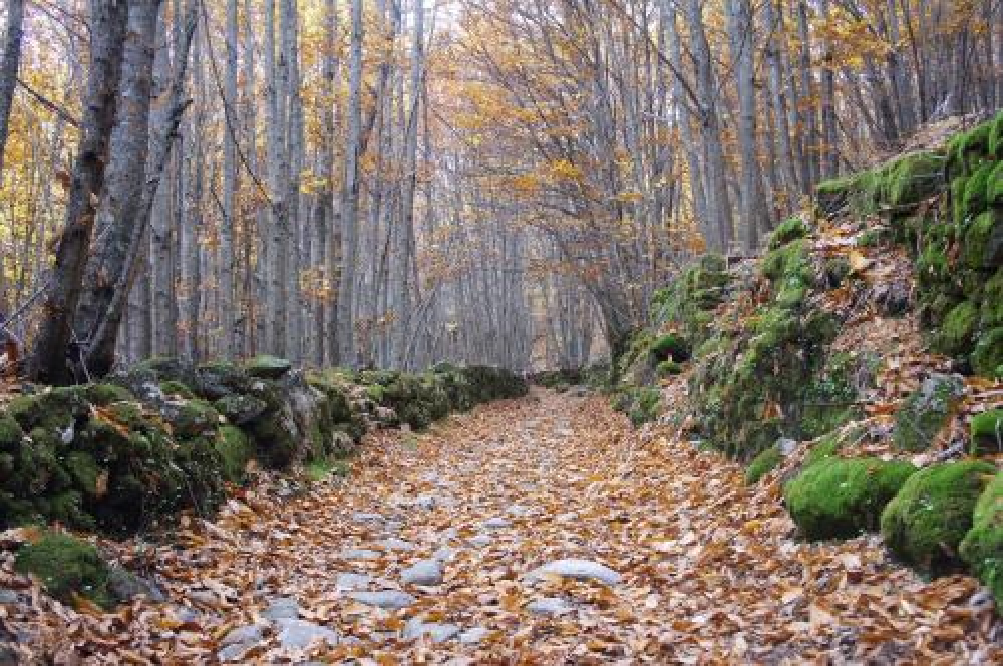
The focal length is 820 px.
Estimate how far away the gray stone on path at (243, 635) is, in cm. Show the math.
Edges: (224, 636), (262, 636)
True span ≈ 18.6 cm
Apparent span = 262 − 224 = 38 px
Depth = focal length × true span ÷ apparent span = 820 × 18.6 ÷ 38 = 401.4 cm
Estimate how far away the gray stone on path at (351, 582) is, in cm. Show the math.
Edges: (336, 580), (370, 581)
True span ≈ 21.1 cm
Apparent span = √((370 − 336)² + (581 − 580)²) = 34 px
Depth = focal length × true span ÷ apparent span = 820 × 21.1 ÷ 34 = 508.9 cm
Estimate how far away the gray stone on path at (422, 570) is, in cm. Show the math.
Edges: (401, 572), (443, 572)
True span ≈ 26.2 cm
Apparent span = 443 − 401 = 42 px
Depth = focal length × true span ÷ apparent span = 820 × 26.2 ÷ 42 = 511.5 cm
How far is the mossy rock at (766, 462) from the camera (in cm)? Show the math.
Edges: (745, 480), (781, 450)
True span ≈ 33.0 cm
Apparent span = √((781 − 745)² + (480 − 450)²) = 47 px
Depth = focal length × true span ÷ apparent span = 820 × 33.0 ÷ 47 = 575.7 cm
